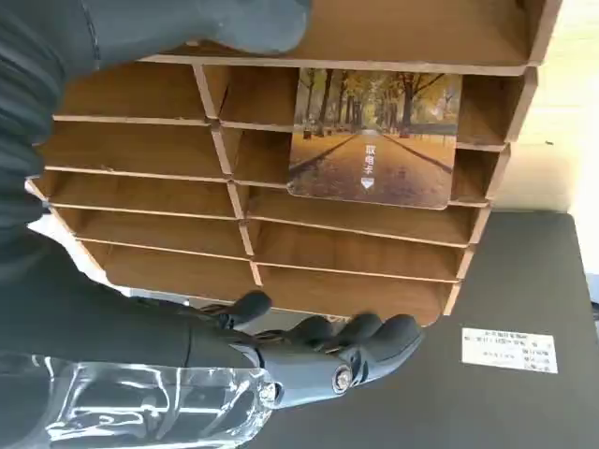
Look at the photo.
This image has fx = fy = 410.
Checking: how far is the card @ (374, 137) from my camera right now?
[A] 3.7 centimetres
[B] 13.1 centimetres
[C] 7.0 centimetres
[D] 2.0 centimetres
Answer: B
Checking: how far is the spot at (444, 374) from my camera right now?
[A] 15.5 centimetres
[B] 29.9 centimetres
[C] 8.0 centimetres
[D] 57.8 centimetres
Answer: B
Checking: how far is the spot at (414, 166) from my camera right now?
[A] 12.8 centimetres
[B] 7.6 centimetres
Answer: A
Checking: how far is the spot at (249, 89) from my camera right now?
[A] 14.0 centimetres
[B] 132.3 centimetres
[C] 62.6 centimetres
[D] 29.6 centimetres
Answer: A
Checking: how far is the spot at (403, 178) from my camera right now?
[A] 12.9 centimetres
[B] 5.7 centimetres
[C] 8.6 centimetres
[D] 3.8 centimetres
Answer: A
Checking: how far is the spot at (245, 157) from my camera right now?
[A] 16.0 centimetres
[B] 3.6 centimetres
[C] 33.6 centimetres
[D] 7.6 centimetres
Answer: A
